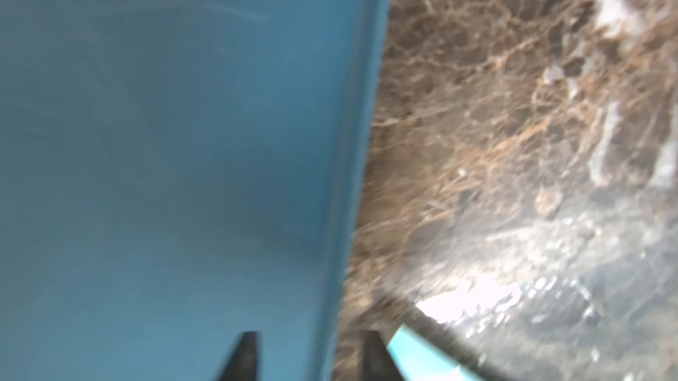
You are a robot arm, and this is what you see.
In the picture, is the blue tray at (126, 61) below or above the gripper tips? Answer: In the picture, the blue tray at (126, 61) is above the gripper tips.
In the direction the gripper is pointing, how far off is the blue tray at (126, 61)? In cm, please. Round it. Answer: Looks like 6 cm.
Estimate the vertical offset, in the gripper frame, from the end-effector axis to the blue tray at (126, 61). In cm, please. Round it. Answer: Go 7 cm up.
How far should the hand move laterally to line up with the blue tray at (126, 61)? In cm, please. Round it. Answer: Best guess: 7 cm to the left.
